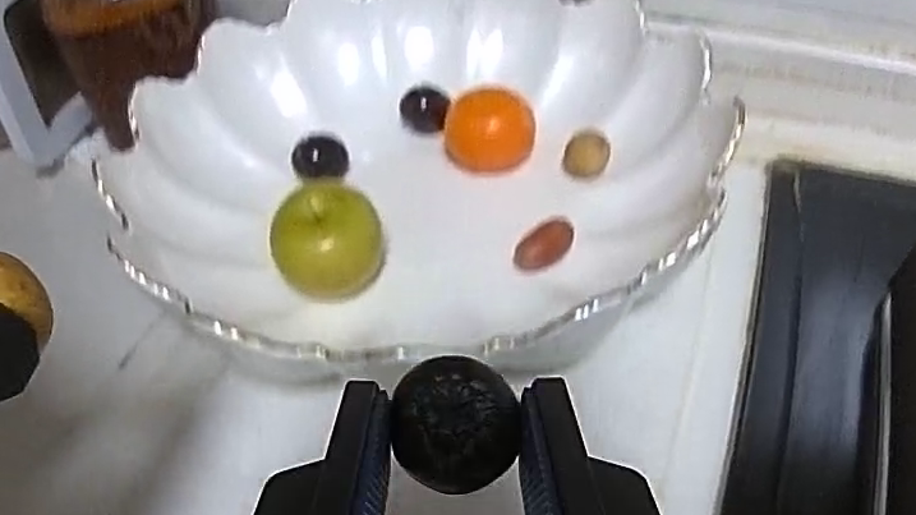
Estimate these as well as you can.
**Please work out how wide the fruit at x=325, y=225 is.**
4.6 centimetres.

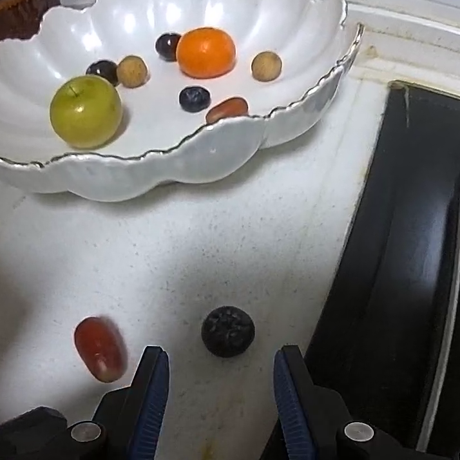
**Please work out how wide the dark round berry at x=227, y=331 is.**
2.2 centimetres.

